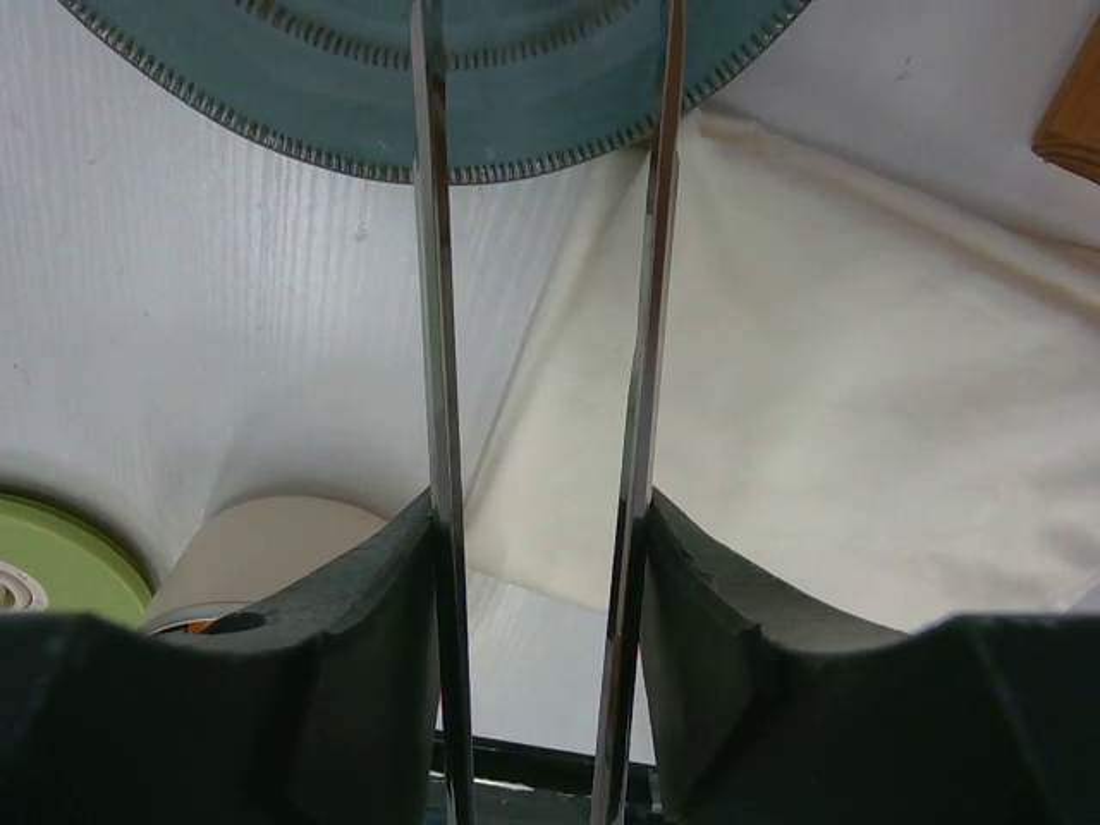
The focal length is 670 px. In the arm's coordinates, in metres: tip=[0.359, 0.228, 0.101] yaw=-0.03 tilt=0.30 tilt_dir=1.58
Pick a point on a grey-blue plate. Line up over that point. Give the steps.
Grey-blue plate: pixel (552, 78)
Where the gripper would land: (545, 333)
Offset right in the picture ≈ 0.002 m
Offset up in the picture ≈ 0.074 m
Picture right, in the arm's axes = (cos(yaw), sin(yaw)) = (cos(-0.03), sin(-0.03)) = (1.000, -0.030)
Picture up, in the arm's axes = (-sin(yaw), cos(yaw)) = (0.030, 1.000)
Move = offset right * picture right + offset up * picture up = 0.002 * (1.000, -0.030) + 0.074 * (0.030, 1.000) = (0.004, 0.074) m
Target = tip + move = (0.359, 0.228) + (0.004, 0.074) = (0.363, 0.302) m
Length of the move = sqrt(0.004^2 + 0.074^2) = 0.074 m
Lined up before moving (within 0.02 m)? 0.074 >= 0.02, so no
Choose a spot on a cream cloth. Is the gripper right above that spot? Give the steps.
Cream cloth: pixel (880, 421)
Where the gripper would land: (545, 333)
Offset right in the picture ≈ 0.114 m
Offset up in the picture ≈ -0.029 m
Picture right, in the arm's axes = (cos(yaw), sin(yaw)) = (cos(-0.03), sin(-0.03)) = (1.000, -0.030)
Picture up, in the arm's axes = (-sin(yaw), cos(yaw)) = (0.030, 1.000)
Move = offset right * picture right + offset up * picture up = 0.114 * (1.000, -0.030) + (-0.029) * (0.030, 1.000) = (0.113, -0.032) m
Target = tip + move = (0.359, 0.228) + (0.113, -0.032) = (0.472, 0.196) m
Length of the move = sqrt(0.113^2 + (-0.032)^2) = 0.117 m
Lined up (within 0.02 m)? 0.117 >= 0.02, so no
